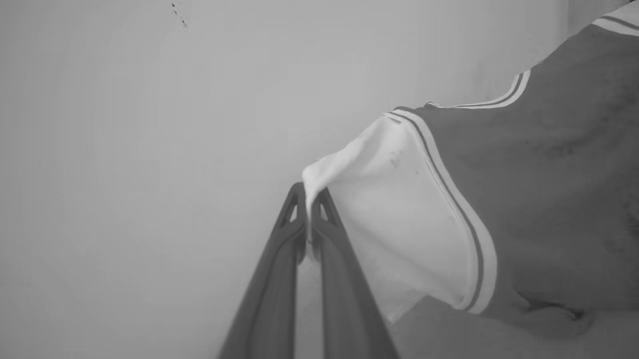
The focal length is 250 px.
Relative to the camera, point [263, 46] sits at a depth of 39.7 centimetres.
